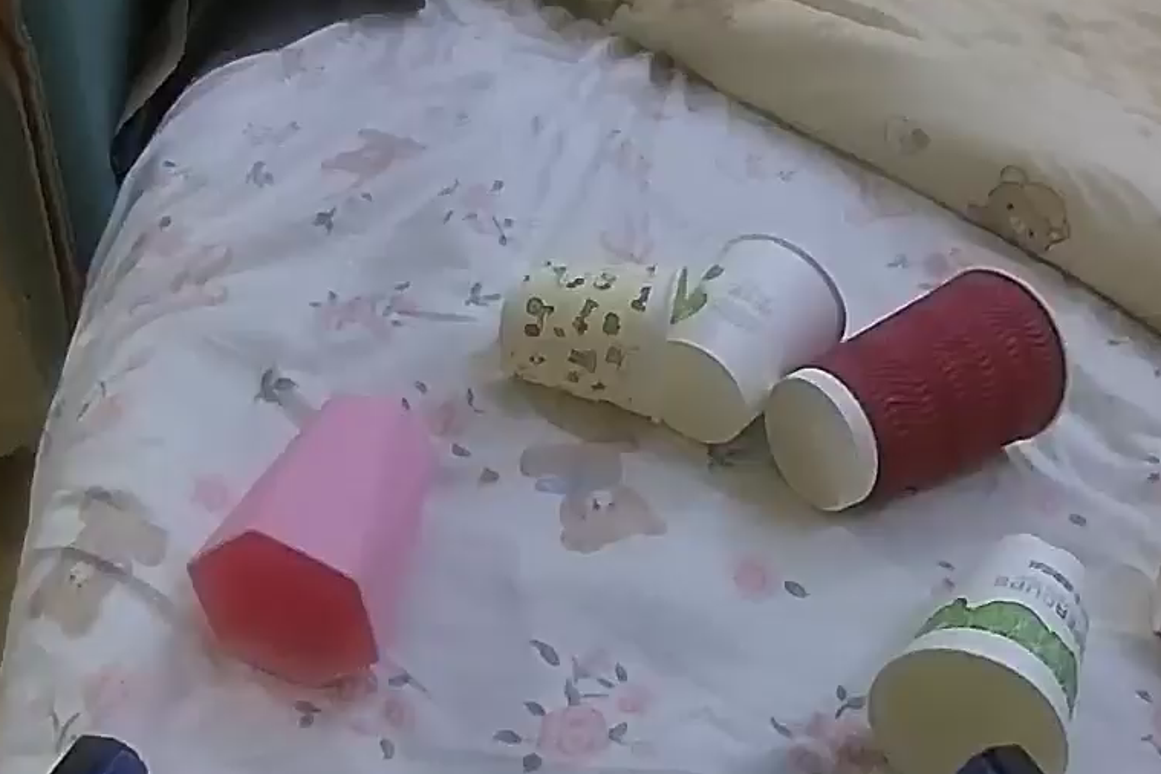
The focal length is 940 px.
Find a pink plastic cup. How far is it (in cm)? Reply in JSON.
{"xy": [299, 578], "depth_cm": 28.0}
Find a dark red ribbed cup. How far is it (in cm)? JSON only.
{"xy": [962, 372], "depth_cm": 36.5}
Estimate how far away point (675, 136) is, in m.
0.600
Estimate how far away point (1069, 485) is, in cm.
40.6
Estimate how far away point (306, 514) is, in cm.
28.8
